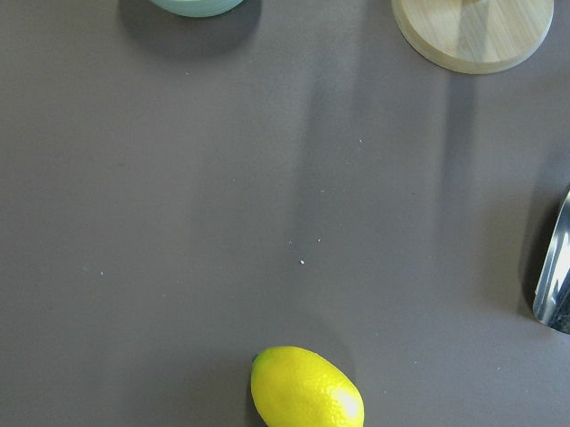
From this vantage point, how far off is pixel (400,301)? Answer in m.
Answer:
about 0.343m
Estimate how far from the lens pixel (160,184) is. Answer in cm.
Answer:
about 36.2cm
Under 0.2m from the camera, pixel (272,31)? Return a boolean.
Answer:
false
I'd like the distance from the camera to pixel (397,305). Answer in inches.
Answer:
about 13.5in
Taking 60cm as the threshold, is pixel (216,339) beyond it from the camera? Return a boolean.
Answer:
false
